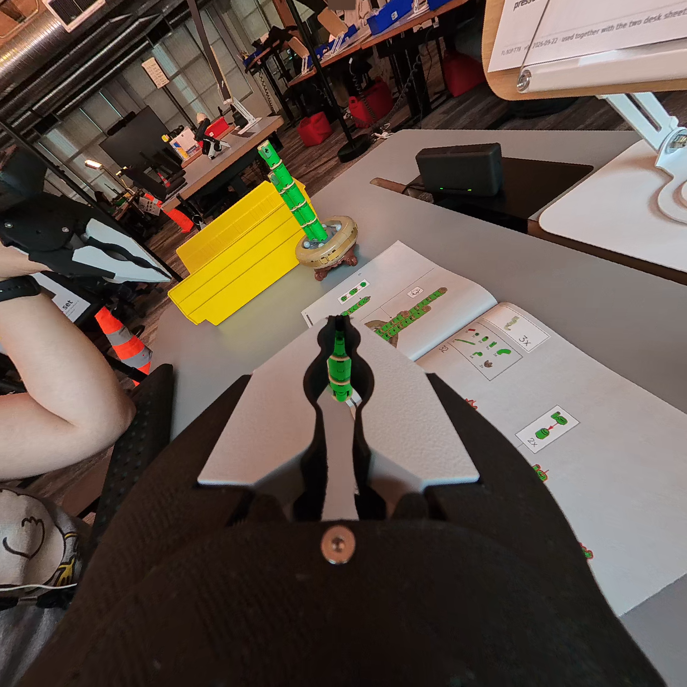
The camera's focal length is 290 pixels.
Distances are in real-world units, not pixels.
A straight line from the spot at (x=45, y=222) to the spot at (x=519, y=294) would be twenty inches long.
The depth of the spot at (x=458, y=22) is sixty-three inches.
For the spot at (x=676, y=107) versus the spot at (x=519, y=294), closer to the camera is the spot at (x=519, y=294).
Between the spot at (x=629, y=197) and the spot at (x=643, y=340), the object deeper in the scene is the spot at (x=629, y=197).
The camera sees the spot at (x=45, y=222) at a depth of twelve inches.
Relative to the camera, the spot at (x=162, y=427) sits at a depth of sixteen inches.
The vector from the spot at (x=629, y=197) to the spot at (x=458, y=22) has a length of eighty-five inches.
